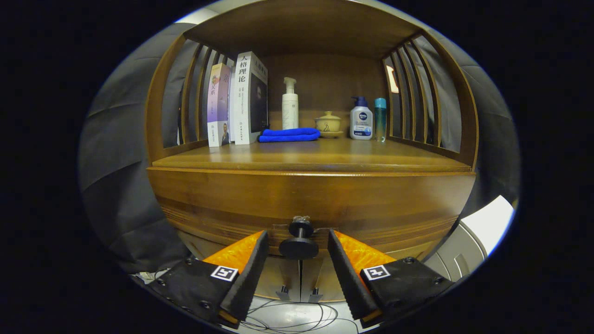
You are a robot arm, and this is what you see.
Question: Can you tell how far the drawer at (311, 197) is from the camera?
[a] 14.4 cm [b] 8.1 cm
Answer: a

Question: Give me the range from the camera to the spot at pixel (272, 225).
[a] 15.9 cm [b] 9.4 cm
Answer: a

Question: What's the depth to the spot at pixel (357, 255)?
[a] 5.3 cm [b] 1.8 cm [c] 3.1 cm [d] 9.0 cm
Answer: d

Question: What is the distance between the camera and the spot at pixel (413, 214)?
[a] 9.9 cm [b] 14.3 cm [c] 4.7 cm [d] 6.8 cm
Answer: b

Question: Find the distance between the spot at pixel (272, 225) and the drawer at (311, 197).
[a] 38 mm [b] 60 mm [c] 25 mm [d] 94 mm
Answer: b

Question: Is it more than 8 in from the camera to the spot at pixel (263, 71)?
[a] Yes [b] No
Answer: a

